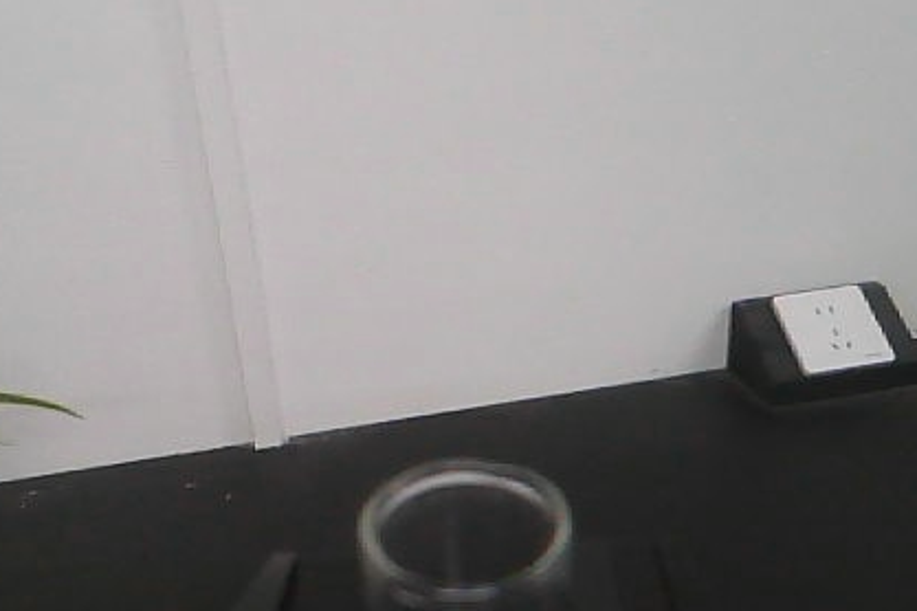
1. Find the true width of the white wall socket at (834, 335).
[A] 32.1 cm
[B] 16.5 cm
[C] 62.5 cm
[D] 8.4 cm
D
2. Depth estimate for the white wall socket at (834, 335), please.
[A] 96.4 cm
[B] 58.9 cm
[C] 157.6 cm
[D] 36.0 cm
A
